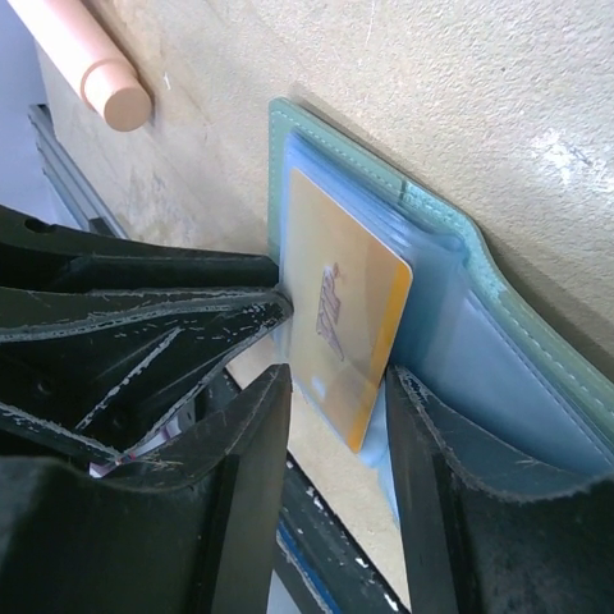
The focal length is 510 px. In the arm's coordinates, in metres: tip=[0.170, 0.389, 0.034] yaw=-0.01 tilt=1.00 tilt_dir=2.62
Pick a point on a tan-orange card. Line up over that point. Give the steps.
Tan-orange card: at (348, 282)
Where the gripper would land: (359, 365)
Error right in the picture ≈ -0.003 m
Error up in the picture ≈ 0.026 m
Picture right, in the arm's axes = (cos(yaw), sin(yaw)) = (cos(-0.01), sin(-0.01)) = (1.000, -0.010)
Picture up, in the arm's axes = (-sin(yaw), cos(yaw)) = (0.010, 1.000)
Move = error right · picture right + error up · picture up = -0.003 · (1.000, -0.010) + 0.026 · (0.010, 1.000) = (-0.003, 0.026) m
Goal = tip + move = (0.170, 0.389) + (-0.003, 0.026) = (0.167, 0.415) m
Distance to move = √((-0.003)² + 0.026²) = 0.026 m
Already lined up (within 0.02 m)? 0.026 ≥ 0.02, so no
